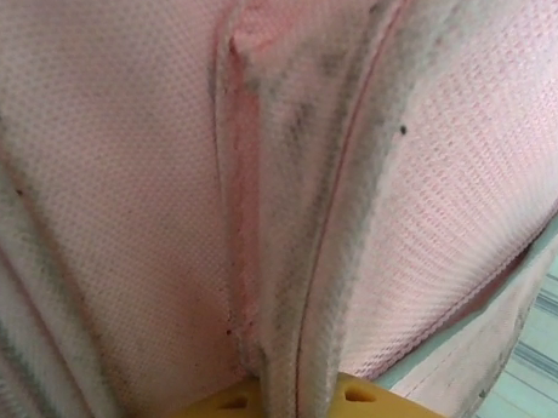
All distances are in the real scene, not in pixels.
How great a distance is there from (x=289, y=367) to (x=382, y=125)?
37 millimetres

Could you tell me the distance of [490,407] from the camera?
24.03 inches

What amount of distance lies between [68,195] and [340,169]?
0.04 meters

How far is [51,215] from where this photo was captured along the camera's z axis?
6.5cm

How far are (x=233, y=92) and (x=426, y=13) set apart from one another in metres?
0.03

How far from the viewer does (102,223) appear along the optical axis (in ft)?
0.23

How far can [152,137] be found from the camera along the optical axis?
68 mm

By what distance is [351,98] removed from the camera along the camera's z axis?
6.1 centimetres

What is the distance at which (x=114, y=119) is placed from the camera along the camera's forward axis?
65 millimetres

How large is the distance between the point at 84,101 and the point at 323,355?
0.05 metres

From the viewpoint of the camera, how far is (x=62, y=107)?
0.199 feet

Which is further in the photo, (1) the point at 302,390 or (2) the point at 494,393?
(2) the point at 494,393

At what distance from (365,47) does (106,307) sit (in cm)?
5.5

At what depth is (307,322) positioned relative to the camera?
0.07m

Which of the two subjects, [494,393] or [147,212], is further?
[494,393]

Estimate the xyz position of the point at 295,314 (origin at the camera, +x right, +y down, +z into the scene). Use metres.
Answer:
(0.002, 0.015, 0.068)

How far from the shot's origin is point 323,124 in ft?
0.21

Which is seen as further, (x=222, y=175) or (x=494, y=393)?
(x=494, y=393)

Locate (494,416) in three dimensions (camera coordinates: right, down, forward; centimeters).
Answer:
(28.5, 27.5, 60.6)

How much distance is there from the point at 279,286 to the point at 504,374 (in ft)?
2.13

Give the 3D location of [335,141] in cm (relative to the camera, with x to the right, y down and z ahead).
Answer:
(0.7, -0.9, 6.3)
